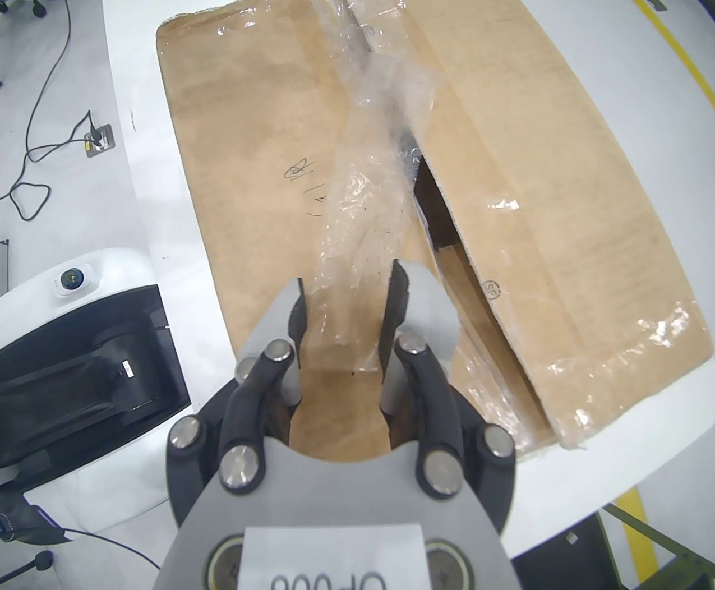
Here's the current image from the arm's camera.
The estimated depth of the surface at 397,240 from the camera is 0.14 m.
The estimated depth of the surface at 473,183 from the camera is 0.14 m.
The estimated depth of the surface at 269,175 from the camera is 0.14 m.
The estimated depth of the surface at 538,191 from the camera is 0.14 m.
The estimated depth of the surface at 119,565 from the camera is 0.75 m.
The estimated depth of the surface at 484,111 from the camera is 0.15 m.
